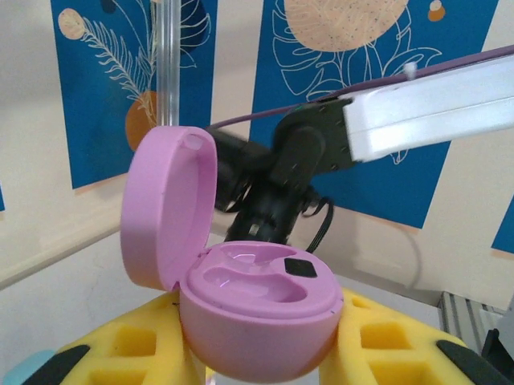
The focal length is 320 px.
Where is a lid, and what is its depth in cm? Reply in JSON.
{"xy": [157, 208], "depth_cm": 6.8}
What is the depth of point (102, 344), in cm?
6.6
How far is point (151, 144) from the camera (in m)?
0.07
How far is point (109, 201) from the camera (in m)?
0.74
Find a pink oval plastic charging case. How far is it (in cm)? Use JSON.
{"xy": [271, 342], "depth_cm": 6.5}
